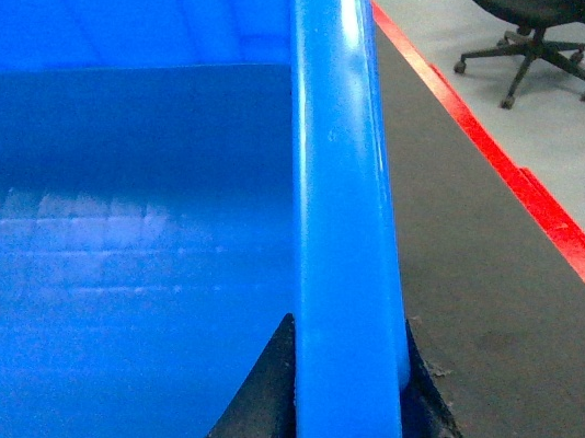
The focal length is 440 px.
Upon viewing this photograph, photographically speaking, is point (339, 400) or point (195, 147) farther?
point (195, 147)

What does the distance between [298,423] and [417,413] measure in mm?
23

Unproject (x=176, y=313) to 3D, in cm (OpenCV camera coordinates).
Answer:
(-6.0, 4.9, 22.7)

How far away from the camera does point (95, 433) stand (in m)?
0.207

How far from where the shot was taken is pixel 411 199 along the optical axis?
542 millimetres

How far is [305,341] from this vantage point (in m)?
0.067

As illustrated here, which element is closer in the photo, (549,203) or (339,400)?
(339,400)

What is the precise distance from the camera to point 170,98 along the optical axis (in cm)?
27.1

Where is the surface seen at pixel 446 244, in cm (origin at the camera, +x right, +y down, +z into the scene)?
(17.4, 2.9, 48.9)

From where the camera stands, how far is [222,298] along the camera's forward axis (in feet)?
0.753

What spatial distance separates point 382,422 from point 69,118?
279 mm

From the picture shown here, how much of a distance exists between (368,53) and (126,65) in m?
0.230

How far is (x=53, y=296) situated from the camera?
0.779 ft

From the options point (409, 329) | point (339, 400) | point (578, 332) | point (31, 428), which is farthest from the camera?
point (578, 332)

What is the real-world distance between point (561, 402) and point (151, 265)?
0.325m

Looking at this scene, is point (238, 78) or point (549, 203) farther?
point (549, 203)

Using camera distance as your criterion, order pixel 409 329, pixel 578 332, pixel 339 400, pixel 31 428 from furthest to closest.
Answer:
pixel 578 332
pixel 31 428
pixel 409 329
pixel 339 400

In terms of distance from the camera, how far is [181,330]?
223mm

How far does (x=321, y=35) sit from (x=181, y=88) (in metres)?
0.201

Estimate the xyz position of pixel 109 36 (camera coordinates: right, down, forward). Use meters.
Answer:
(-0.107, -0.106, 0.254)

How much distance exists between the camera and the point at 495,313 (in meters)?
0.396

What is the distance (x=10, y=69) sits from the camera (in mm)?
280

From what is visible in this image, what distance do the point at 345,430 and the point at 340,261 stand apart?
0.025 m
